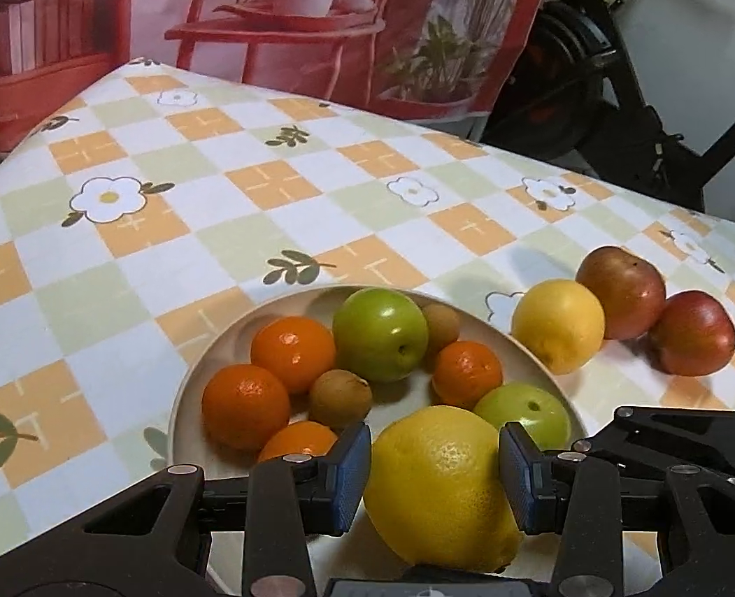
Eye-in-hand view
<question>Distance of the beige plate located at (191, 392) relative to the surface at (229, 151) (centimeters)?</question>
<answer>roughly 25.0 centimeters</answer>
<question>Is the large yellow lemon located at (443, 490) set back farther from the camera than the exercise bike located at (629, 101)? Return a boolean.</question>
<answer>False</answer>
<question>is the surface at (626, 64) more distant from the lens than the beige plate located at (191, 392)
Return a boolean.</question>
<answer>True</answer>
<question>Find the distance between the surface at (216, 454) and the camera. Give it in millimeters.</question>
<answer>It's 212 millimeters away.</answer>
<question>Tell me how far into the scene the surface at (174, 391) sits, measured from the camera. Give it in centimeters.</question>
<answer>24.0 centimeters or so.</answer>
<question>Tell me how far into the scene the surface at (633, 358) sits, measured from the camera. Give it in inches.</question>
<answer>Depth: 13.3 inches.</answer>
